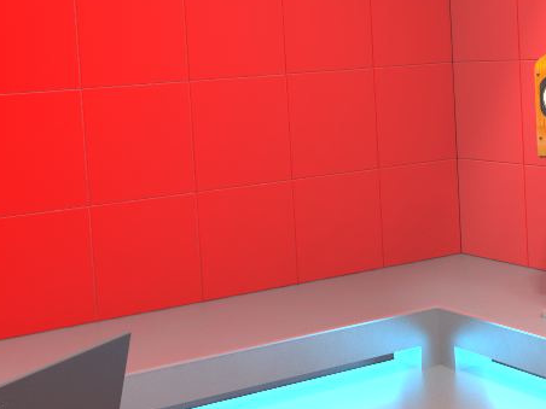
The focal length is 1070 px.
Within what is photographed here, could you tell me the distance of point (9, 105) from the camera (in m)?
4.36

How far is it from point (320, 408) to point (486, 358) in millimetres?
847

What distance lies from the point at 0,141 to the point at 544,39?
2463 mm

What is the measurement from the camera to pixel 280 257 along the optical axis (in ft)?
16.6

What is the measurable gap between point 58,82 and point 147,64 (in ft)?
1.34

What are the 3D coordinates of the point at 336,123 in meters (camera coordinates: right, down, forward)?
(0.31, -0.39, 5.15)

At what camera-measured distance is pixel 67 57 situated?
14.6ft

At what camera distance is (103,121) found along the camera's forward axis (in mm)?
4570

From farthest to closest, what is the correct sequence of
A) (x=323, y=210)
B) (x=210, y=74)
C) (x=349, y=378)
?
(x=323, y=210) > (x=210, y=74) > (x=349, y=378)

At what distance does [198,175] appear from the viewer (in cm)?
482

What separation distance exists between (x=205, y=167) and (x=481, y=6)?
1.61 meters

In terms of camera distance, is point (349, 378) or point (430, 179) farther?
point (430, 179)

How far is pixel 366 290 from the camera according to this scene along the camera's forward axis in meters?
4.92

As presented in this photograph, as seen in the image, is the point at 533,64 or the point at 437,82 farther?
the point at 437,82

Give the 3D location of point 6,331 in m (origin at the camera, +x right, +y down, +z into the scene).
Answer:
(-1.09, 0.51, 4.46)

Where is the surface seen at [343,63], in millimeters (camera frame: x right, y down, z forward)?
(342, -683, 5138)

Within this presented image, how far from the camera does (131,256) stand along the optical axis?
4.70 m

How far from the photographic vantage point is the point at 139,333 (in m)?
4.42

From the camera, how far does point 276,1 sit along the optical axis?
16.2 ft

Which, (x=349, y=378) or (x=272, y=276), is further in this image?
(x=272, y=276)

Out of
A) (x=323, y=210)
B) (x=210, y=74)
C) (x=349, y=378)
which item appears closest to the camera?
(x=349, y=378)

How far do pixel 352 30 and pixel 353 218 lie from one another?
920 mm

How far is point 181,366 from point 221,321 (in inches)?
22.5
